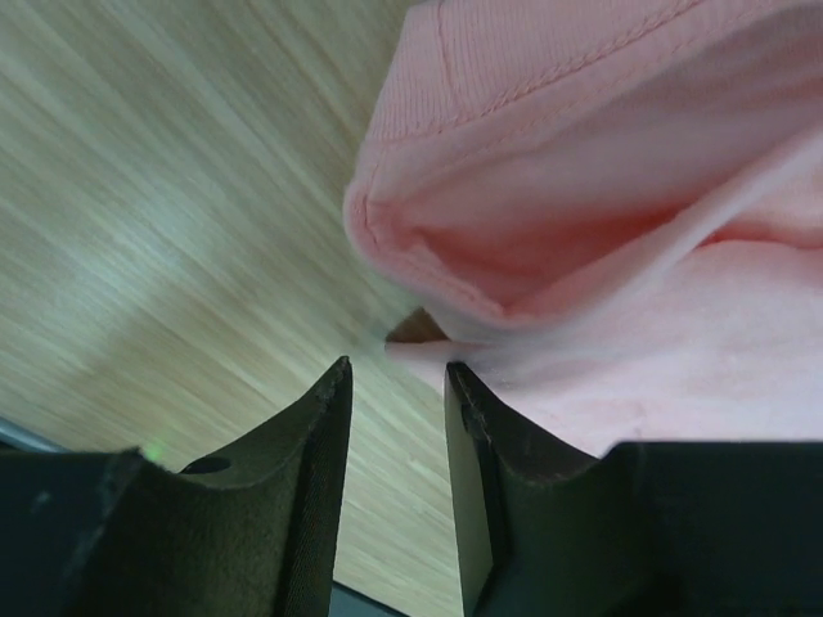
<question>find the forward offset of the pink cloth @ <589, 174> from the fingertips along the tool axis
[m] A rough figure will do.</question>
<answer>0.01 m more.</answer>
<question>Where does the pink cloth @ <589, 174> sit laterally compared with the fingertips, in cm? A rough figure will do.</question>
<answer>4 cm right.</answer>
